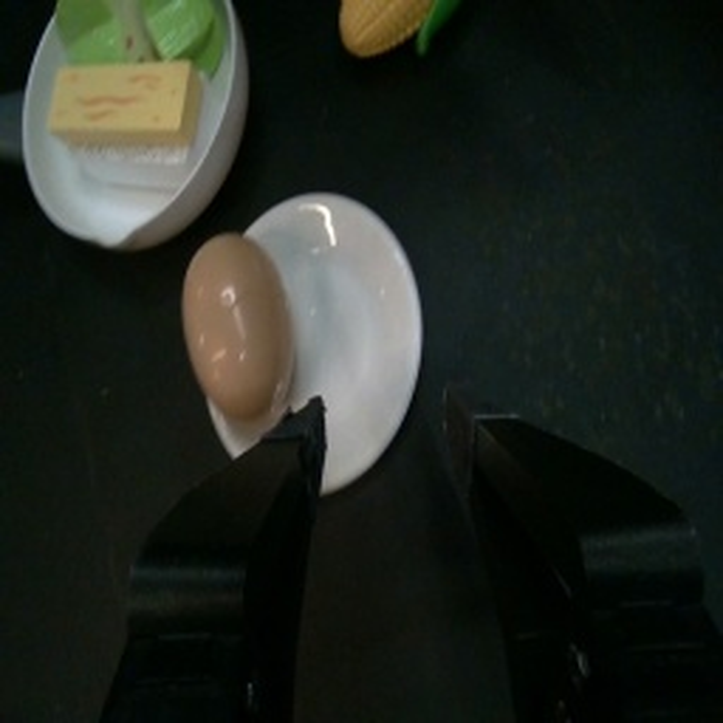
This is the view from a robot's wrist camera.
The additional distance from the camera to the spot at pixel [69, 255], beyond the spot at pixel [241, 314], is 8.7 centimeters.
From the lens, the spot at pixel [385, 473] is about 18.1 centimeters away.
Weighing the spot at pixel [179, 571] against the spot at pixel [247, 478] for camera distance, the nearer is the spot at pixel [179, 571].
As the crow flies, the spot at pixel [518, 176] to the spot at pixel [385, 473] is 11.1 centimeters.
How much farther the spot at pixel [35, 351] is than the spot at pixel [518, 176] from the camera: 5.0 centimeters.
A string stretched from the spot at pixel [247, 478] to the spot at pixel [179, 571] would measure 2.5 centimeters.
